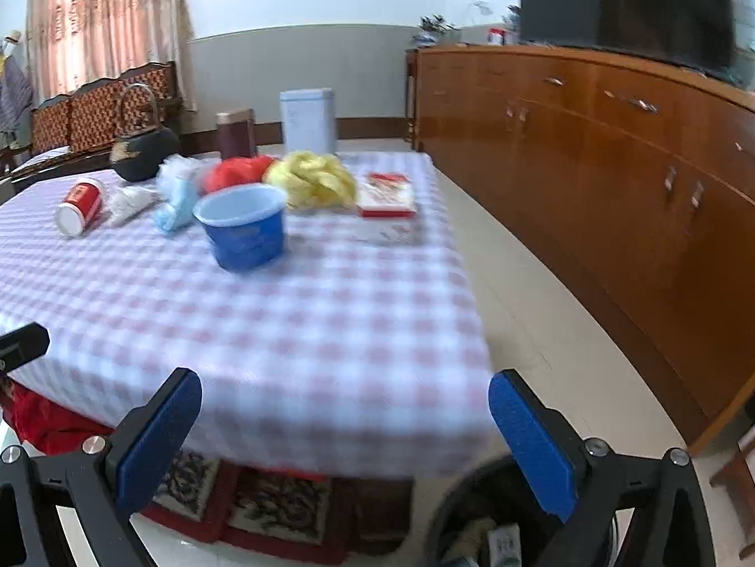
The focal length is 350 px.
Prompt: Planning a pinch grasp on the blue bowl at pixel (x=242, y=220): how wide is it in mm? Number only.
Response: 66

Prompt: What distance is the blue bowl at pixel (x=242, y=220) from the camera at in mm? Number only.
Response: 258

